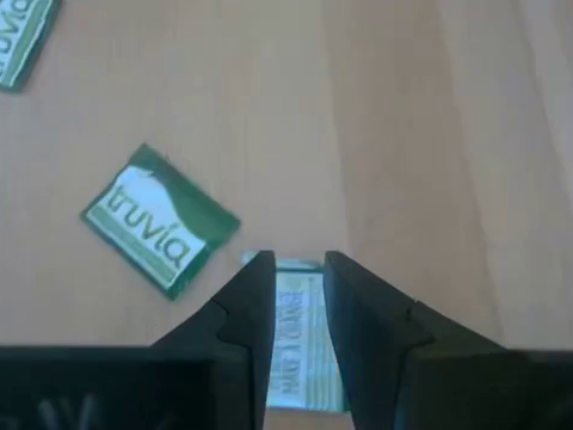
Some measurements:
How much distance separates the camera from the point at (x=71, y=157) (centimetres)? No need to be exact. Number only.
15

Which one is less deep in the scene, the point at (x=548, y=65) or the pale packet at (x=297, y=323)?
pale packet at (x=297, y=323)

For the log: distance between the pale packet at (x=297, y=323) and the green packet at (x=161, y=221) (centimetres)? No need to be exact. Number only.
6

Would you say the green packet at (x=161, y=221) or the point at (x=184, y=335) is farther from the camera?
green packet at (x=161, y=221)

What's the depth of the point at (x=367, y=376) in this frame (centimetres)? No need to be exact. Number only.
8

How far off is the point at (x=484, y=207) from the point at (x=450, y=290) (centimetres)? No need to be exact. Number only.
3

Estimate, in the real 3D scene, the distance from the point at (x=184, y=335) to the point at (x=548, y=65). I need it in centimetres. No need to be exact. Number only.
17

